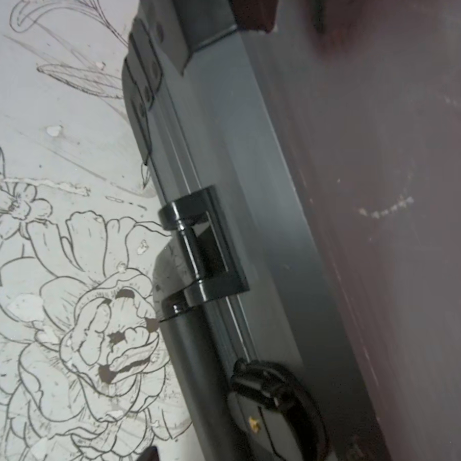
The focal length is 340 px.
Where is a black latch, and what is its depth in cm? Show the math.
Position in the image: (271, 406)
Edges: (233, 369), (325, 458)
Size in pixels = √((325 - 233)² + (458 - 369)²) = 128 px
Real size ≈ 4.4 cm
Depth = focal length · real size / size in pixels = 340 · 4.4 / 128 = 11.7 cm
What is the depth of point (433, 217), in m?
0.13
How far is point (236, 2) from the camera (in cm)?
10.2
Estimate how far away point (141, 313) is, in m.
0.17
